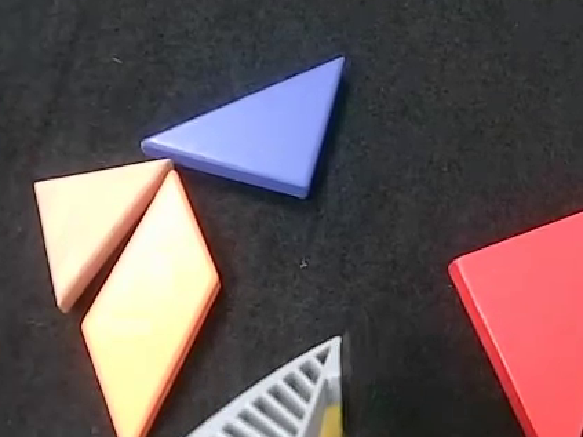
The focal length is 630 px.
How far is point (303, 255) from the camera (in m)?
0.182
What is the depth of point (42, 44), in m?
0.191
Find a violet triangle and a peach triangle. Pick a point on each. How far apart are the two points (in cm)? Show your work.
Violet triangle: at (254, 130), depth ≈ 18.6 cm
Peach triangle: at (88, 221), depth ≈ 16.6 cm
Difference in the image plane ≈ 4.9 cm
Depth difference = 18.6 - 16.6 = 2.0 cm
Distance = √(difference in the image plane² + depth difference²) = √(4.9² + 2.0²) = 5.3 cm
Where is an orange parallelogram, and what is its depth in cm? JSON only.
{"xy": [150, 310], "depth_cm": 16.1}
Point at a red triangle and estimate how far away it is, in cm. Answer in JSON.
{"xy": [550, 319], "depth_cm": 17.6}
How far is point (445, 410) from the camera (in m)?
0.173
